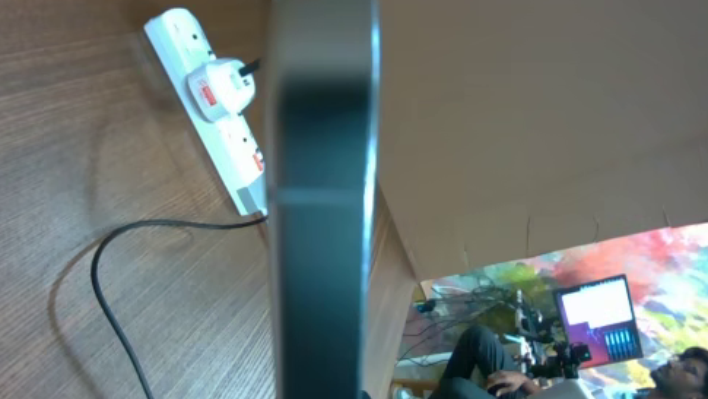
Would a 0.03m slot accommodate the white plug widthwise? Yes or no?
no
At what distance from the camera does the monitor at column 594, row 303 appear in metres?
2.33
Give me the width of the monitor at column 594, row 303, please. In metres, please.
0.31
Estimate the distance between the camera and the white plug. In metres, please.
0.42
